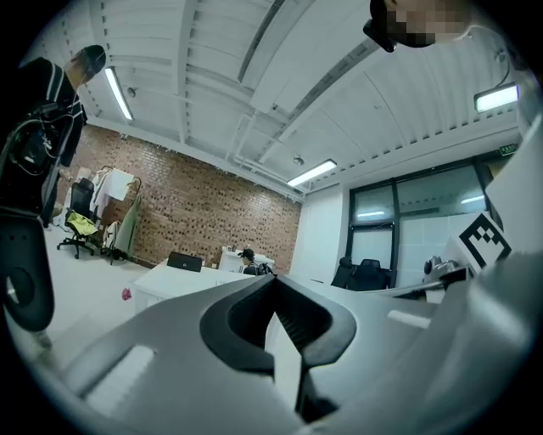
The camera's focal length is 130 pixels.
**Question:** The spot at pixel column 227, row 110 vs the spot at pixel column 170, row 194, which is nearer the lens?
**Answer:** the spot at pixel column 227, row 110

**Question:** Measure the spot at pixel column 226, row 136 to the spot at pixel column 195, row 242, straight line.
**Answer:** 7 ft

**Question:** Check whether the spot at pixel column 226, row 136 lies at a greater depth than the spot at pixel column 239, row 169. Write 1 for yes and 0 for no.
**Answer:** 0

